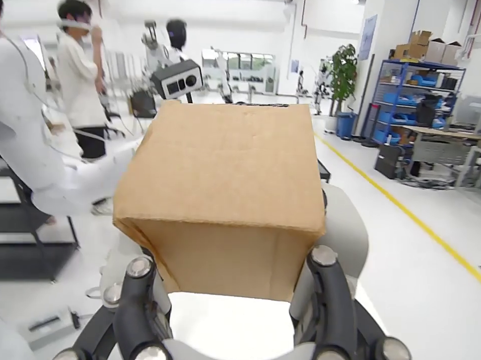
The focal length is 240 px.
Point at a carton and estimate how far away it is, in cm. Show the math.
Pixel: (221, 182)
Opposite edges: (114, 201), (323, 203)
Span in pixels = √((323 - 114)² + (203 - 201)²) = 209 px
Real span ≈ 7.7 cm
Distance = focal length · real span / span in pixels = 240 · 7.7 / 209 = 8.8 cm
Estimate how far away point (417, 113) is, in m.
4.008
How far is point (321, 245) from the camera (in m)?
0.092
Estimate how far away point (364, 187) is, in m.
3.198
